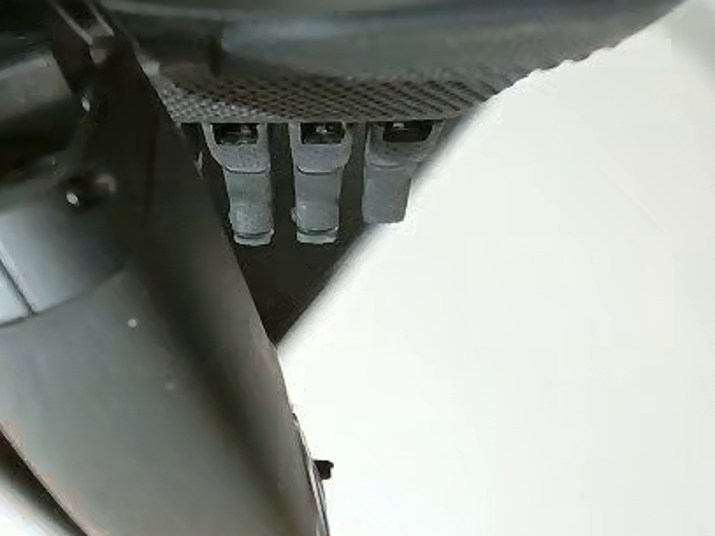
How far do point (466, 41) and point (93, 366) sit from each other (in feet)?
0.173

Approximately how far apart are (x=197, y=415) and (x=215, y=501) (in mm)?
16

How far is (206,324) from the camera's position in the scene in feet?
0.199

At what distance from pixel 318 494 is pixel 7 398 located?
0.201 feet

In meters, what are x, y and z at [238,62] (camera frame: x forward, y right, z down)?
(0.063, -0.014, -0.023)

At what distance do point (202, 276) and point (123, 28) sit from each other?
0.027 metres

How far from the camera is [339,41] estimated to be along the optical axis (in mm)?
61

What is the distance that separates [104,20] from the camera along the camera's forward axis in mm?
53

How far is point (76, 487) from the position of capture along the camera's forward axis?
61 mm

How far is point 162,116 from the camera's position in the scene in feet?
0.200

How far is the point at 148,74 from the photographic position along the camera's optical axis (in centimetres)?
6.2

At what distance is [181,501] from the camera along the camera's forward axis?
6.5 centimetres

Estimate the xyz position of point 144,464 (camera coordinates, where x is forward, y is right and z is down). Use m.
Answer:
(0.060, -0.026, 0.024)

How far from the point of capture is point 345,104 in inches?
3.12

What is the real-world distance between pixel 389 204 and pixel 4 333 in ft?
0.394

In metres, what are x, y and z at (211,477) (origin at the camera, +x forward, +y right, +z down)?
(0.066, -0.019, 0.028)

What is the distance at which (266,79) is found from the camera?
0.069m
